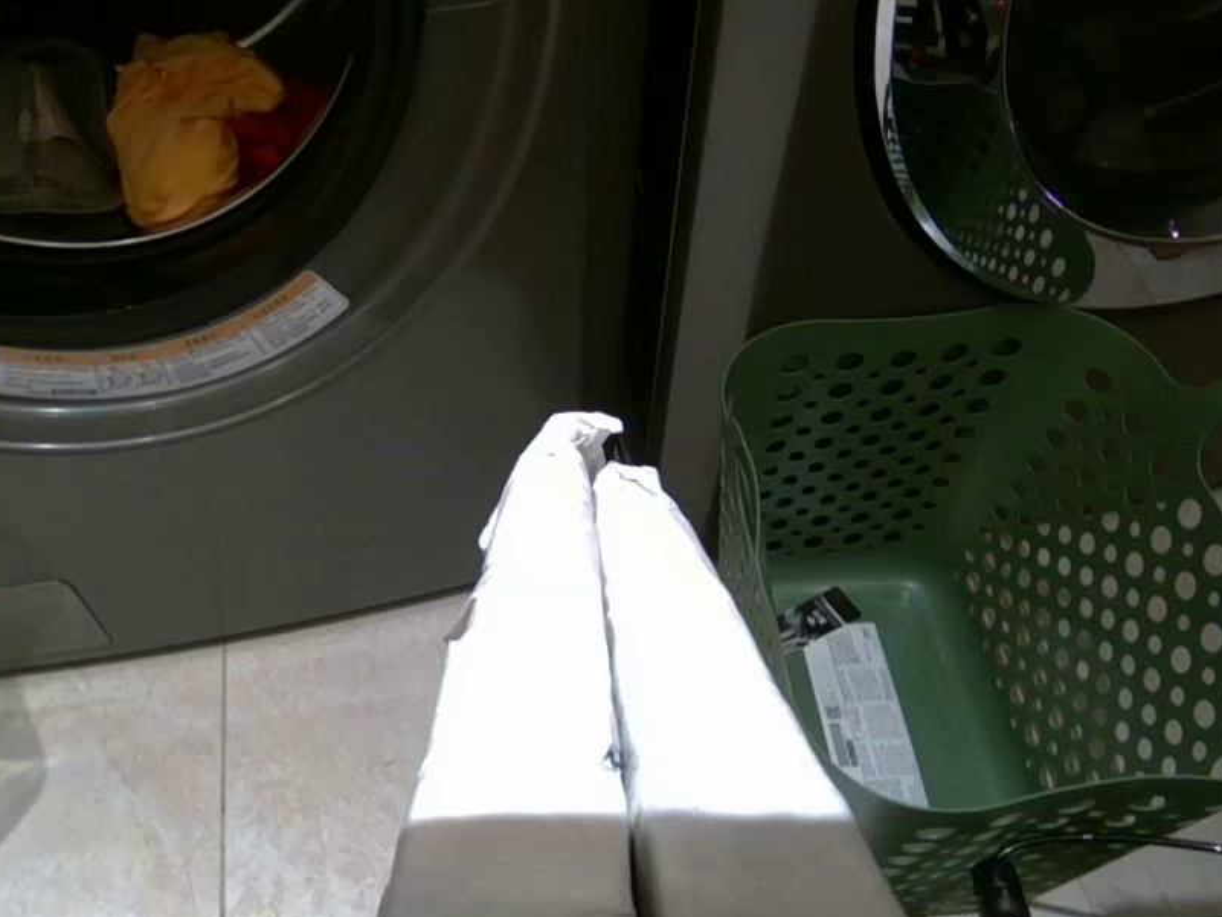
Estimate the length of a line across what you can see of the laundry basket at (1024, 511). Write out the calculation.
Physical size ≈ 36.0 cm
Endpoints: (952, 315), (1143, 832)
Size in pixels = sqrt((1143 - 952)^2 + (832 - 315)^2) = 551 px
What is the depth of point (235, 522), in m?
0.788
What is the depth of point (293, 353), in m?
0.683
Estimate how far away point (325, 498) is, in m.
0.788
